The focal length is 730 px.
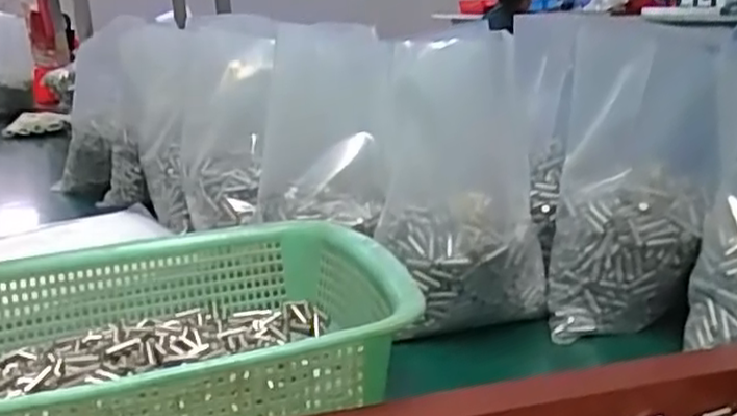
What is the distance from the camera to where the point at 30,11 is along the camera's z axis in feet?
6.162

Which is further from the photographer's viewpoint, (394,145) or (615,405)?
(394,145)

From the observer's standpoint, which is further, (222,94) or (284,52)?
(222,94)

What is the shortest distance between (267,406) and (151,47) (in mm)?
601

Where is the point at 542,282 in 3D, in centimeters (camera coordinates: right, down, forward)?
(13.4, 5.7, 56.3)

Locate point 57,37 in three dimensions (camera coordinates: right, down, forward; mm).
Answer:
(-757, -416, 1795)

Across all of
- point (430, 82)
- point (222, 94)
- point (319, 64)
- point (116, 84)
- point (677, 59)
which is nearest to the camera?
point (677, 59)

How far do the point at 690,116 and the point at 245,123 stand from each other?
0.414m

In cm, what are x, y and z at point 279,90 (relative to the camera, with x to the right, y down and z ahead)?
(-8.3, -10.9, 68.1)

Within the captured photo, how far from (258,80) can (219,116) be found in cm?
5.5

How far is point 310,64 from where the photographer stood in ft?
2.167

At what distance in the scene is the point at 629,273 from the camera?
20.52 inches

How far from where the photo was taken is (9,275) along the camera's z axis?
19.81 inches

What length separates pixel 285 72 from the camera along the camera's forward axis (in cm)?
66.8

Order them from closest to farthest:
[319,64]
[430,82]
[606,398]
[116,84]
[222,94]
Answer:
[606,398], [430,82], [319,64], [222,94], [116,84]

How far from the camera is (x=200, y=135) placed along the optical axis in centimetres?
78.4

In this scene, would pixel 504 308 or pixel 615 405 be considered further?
pixel 504 308

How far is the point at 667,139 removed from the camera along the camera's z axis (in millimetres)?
515

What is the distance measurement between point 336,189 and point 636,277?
0.852ft

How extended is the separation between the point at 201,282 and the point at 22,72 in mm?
1263

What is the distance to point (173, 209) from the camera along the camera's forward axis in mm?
811

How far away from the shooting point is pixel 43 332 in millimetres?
515

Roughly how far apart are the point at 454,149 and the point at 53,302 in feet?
1.062
